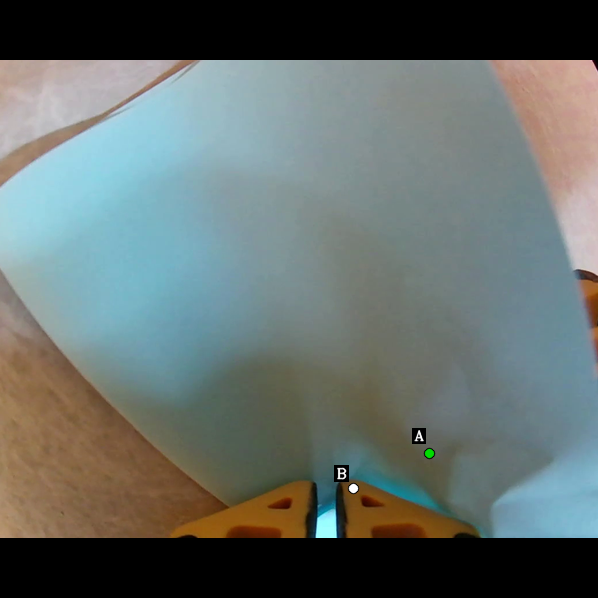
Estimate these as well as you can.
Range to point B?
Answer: 8.1 cm
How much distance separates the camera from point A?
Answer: 7.3 cm
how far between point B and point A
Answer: 2.0 cm
